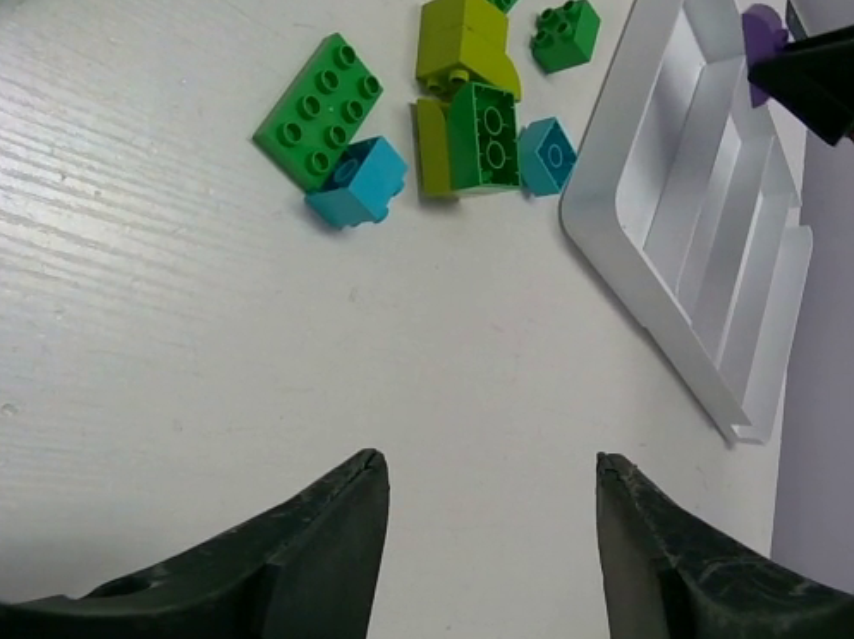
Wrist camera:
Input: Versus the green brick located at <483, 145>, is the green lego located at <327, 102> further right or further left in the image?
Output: Left
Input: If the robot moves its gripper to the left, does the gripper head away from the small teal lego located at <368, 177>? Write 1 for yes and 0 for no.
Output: 0
